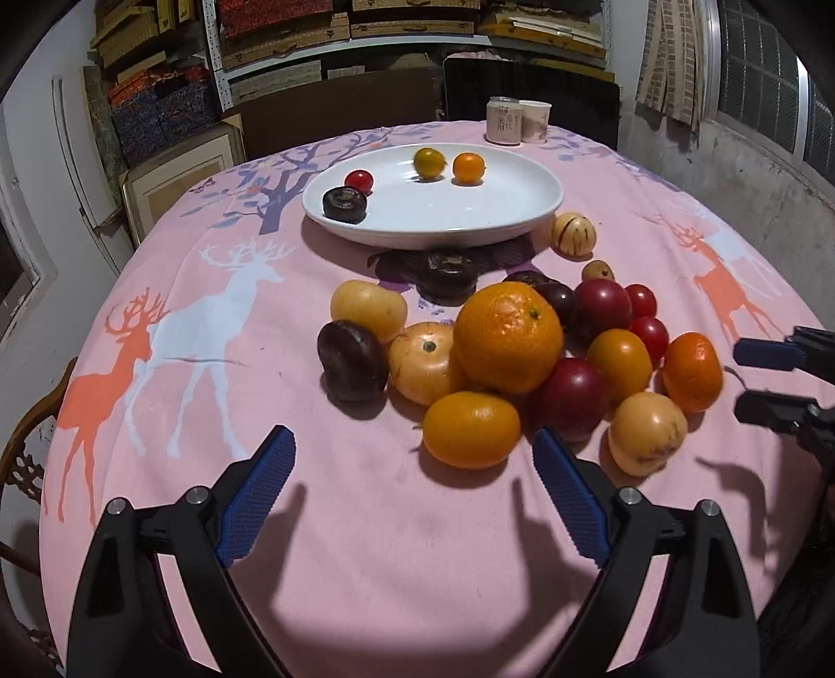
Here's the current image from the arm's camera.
- To tow the dark fruit located at <345, 205> over to the small brown fruit located at <598, 270>, which way should the robot drag it, left or right?
- right
- If the robot visits the dark fruit located at <345, 205> first and then the striped pale melon, which way does it travel between them, right or left?
- right
- Which side edge of the image is the small orange fruit located at <471, 429> not nearer to than the small brown fruit located at <598, 270>, left or right?
- right
- Is a rightward sweep from the image centre the one that risks meeting the striped pale melon?
- yes
